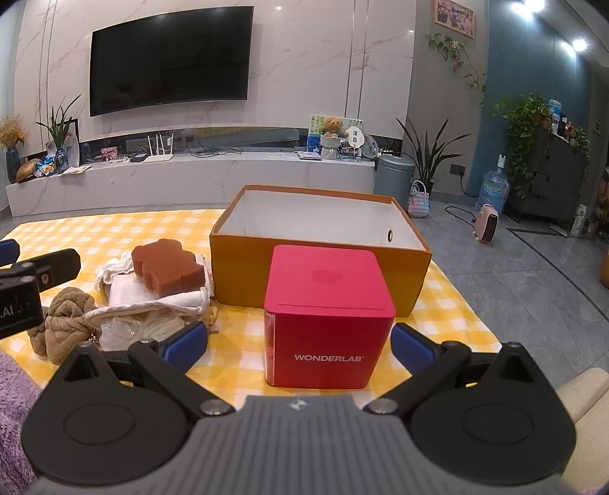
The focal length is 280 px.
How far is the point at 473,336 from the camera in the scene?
1.243 ft

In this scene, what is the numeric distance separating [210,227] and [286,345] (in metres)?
0.440

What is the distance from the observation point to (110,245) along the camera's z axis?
1.727 feet

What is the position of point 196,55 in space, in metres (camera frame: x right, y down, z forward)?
(-0.686, -1.322, 1.435)

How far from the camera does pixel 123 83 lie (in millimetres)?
1428

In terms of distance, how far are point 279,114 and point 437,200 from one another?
60.55 inches

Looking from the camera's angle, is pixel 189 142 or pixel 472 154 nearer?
pixel 189 142

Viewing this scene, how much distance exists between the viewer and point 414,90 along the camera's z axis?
1.805m

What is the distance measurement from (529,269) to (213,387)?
1.927 m

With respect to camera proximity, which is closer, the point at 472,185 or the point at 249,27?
the point at 249,27

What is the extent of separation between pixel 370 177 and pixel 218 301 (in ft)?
5.608

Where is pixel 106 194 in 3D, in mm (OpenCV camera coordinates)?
(-1408, -449, 1679)

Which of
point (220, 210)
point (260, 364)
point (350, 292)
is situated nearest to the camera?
point (350, 292)

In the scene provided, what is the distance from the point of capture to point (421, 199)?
6.157 feet

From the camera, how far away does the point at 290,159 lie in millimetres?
1797

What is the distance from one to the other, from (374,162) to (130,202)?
1.770 metres

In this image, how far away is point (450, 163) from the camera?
2.158 metres

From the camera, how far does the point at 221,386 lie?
290 mm

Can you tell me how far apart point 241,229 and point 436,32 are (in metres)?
2.312

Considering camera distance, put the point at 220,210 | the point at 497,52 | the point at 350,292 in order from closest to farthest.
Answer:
the point at 350,292, the point at 220,210, the point at 497,52

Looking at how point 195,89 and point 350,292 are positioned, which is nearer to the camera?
point 350,292

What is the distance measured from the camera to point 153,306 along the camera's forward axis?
0.266m

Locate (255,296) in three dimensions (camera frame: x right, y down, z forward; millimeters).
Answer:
(-65, 56, 400)
